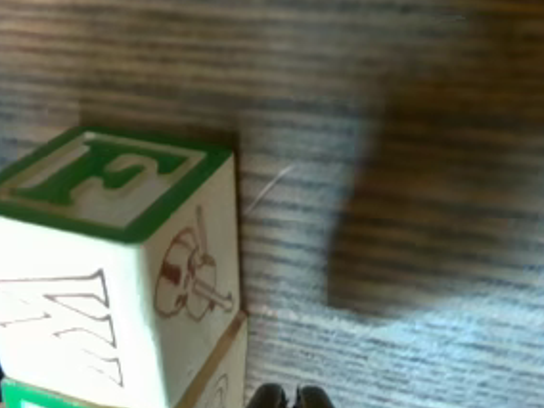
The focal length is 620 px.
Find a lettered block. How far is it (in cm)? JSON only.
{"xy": [98, 226], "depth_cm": 7.7}
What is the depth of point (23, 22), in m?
0.099
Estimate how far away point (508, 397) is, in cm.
10.2
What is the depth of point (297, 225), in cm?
10.0
